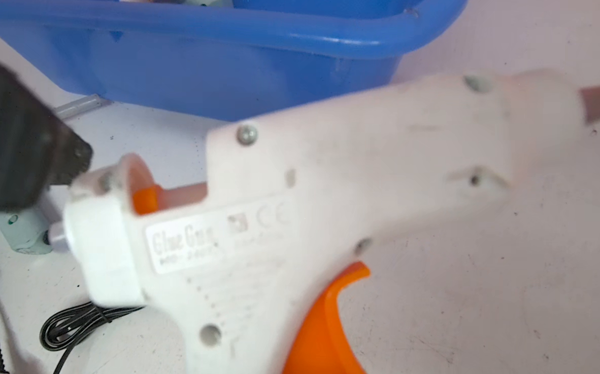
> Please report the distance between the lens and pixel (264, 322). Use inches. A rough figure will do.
3 in, roughly.
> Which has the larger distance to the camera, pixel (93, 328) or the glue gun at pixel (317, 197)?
Probably pixel (93, 328).
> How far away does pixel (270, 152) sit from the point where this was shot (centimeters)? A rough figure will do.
7 cm.
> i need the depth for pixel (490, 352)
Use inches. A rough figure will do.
9 in from the camera.
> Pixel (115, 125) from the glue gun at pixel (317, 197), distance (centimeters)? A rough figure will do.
I get 32 cm.
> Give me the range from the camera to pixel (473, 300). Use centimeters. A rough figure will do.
About 24 cm from the camera.
